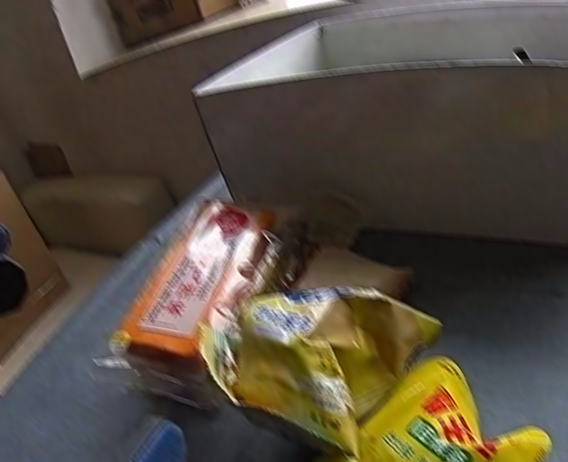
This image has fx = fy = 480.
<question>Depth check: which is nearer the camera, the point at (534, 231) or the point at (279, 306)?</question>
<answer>The point at (279, 306).</answer>
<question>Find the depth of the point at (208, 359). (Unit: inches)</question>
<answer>8.4 inches.</answer>
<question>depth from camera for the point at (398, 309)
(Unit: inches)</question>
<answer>8.3 inches.</answer>
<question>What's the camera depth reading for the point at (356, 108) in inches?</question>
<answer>11.5 inches.</answer>
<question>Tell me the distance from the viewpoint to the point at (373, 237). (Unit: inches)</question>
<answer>13.2 inches.</answer>
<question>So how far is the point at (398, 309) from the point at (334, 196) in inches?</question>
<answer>5.7 inches.</answer>
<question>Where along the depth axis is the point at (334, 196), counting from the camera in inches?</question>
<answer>13.5 inches.</answer>
